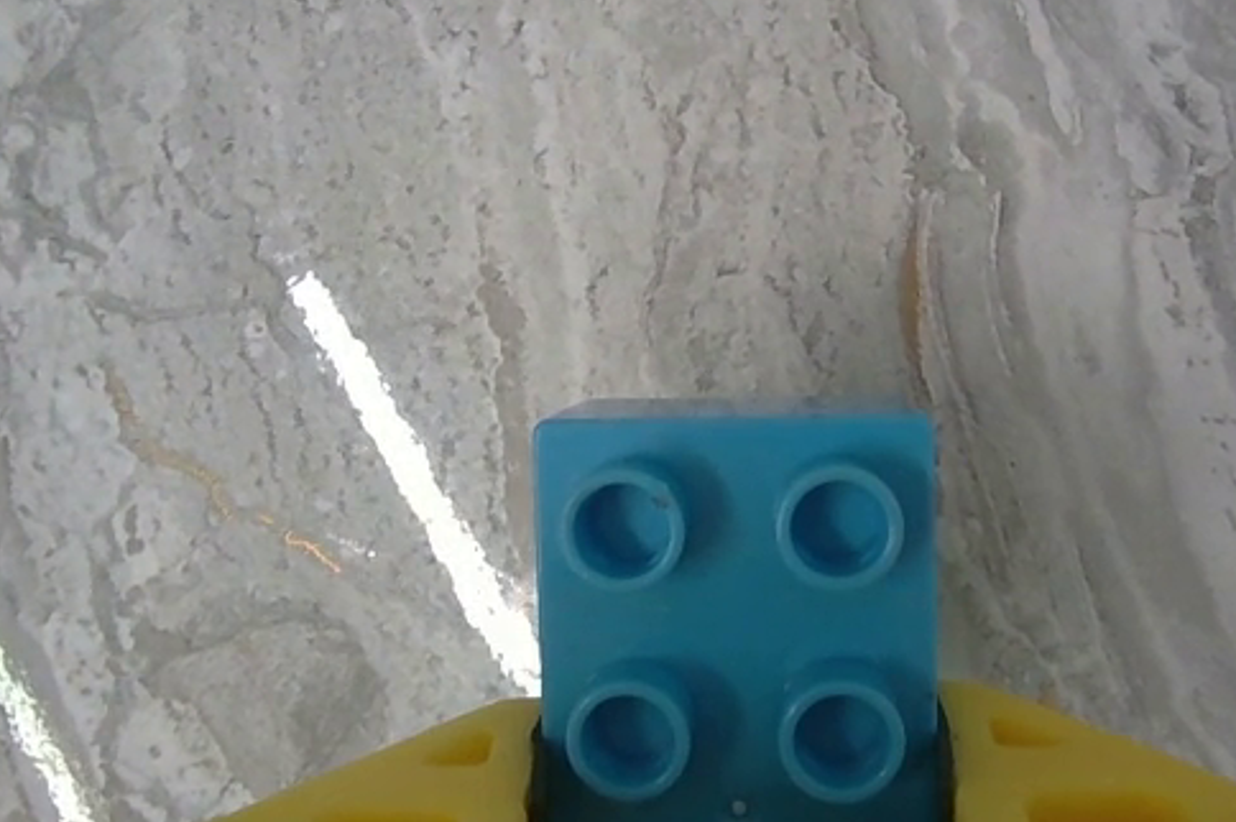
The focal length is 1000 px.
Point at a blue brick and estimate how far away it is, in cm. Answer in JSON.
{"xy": [741, 777], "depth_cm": 7.8}
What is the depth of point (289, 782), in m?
0.15
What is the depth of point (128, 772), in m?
0.15
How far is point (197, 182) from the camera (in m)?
0.14
